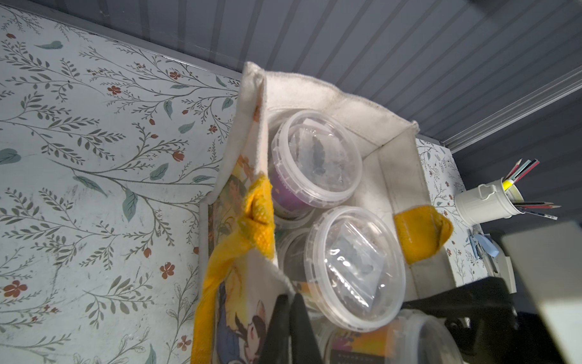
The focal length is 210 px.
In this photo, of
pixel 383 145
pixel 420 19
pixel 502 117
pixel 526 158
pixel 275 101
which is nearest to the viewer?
pixel 275 101

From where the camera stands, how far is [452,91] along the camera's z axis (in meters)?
0.578

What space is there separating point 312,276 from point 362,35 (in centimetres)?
46.5

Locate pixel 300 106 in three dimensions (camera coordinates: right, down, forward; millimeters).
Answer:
(7, -52, 158)

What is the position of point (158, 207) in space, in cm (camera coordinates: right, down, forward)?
(-17.8, 3.3, 28.5)

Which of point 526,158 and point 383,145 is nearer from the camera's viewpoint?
point 383,145

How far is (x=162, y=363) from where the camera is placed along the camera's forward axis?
23.1 cm

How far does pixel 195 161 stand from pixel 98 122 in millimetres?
131

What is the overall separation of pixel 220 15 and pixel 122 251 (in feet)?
1.232

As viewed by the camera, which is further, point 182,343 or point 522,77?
point 522,77

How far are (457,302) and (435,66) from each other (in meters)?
0.543

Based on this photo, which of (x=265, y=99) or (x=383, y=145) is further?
(x=383, y=145)

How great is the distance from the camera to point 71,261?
8.96 inches

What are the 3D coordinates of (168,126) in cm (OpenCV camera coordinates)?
(-19.2, -8.1, 33.3)

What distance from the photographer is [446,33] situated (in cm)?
43.6

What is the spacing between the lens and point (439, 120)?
2.247 feet

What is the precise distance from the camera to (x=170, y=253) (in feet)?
0.891

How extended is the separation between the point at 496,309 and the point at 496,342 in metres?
0.029

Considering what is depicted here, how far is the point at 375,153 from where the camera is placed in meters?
0.221

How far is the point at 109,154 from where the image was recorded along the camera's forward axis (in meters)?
0.282

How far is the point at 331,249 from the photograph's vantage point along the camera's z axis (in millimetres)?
117

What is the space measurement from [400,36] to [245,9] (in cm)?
30.4

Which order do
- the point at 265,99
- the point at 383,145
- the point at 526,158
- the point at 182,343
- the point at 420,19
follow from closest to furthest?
the point at 265,99
the point at 383,145
the point at 182,343
the point at 420,19
the point at 526,158
